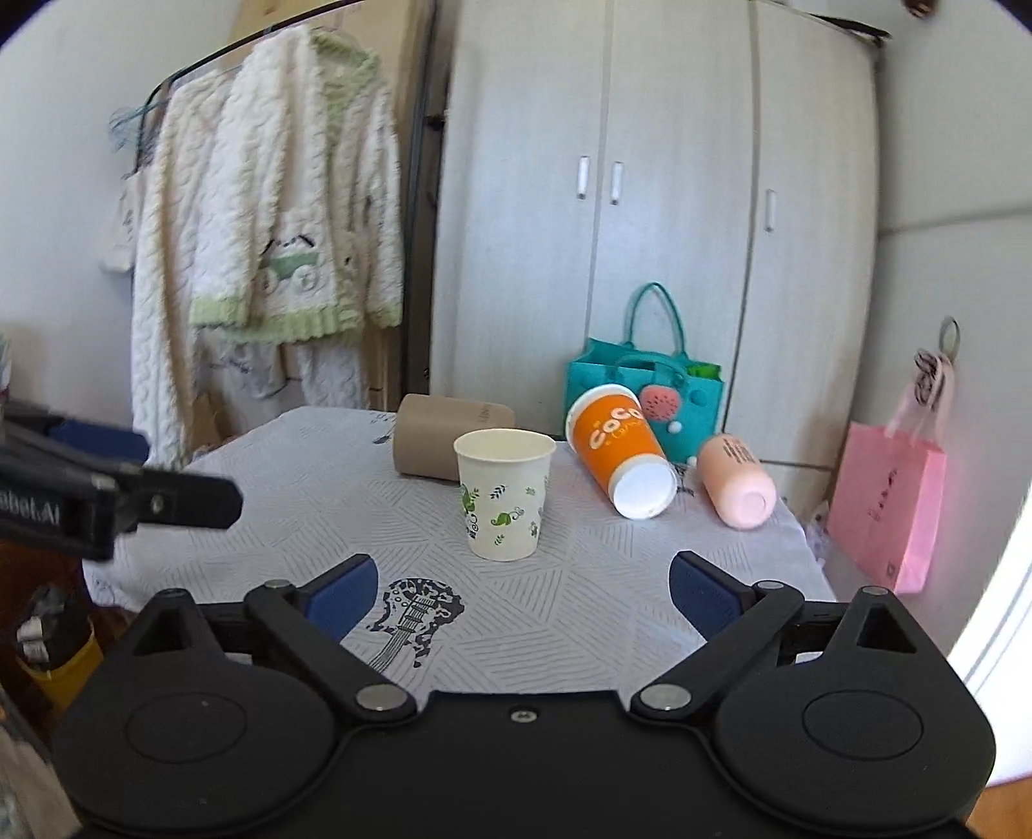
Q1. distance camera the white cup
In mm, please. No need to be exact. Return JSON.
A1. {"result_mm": 304}

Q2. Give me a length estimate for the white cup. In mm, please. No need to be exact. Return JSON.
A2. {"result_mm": 97}

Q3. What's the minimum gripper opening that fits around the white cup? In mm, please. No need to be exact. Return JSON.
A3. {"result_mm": 58}

